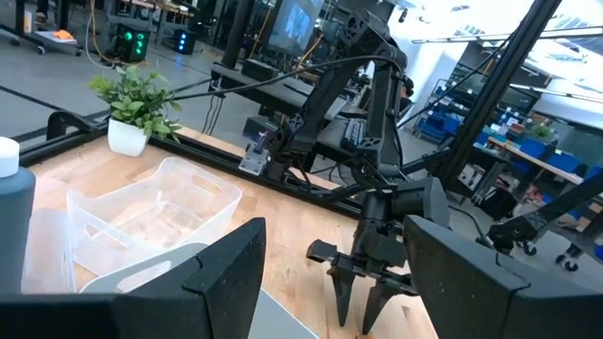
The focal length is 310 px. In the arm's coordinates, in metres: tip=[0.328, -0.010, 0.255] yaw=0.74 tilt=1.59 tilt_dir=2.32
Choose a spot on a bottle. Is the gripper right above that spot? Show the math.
Bottle: pixel (17, 178)
Where the gripper would land: below the picture
Offset right in the picture ≈ -0.208 m
Offset up in the picture ≈ 0.122 m
Picture right, in the arm's axes = (cos(yaw), sin(yaw)) = (cos(0.74), sin(0.74)) = (0.738, 0.674)
Picture up, in the arm's axes = (-sin(yaw), cos(yaw)) = (-0.674, 0.738)
Move = offset right × picture right + offset up × picture up = -0.208 × (0.738, 0.674) + 0.122 × (-0.674, 0.738) = (-0.236, -0.050) m
New position = tip + move = (0.328, -0.010) + (-0.236, -0.050) = (0.092, -0.060) m
Length of the move = √((-0.236)² + (-0.050)²) = 0.241 m
Lined up (within 0.02 m)? 0.241 ≥ 0.02, so no
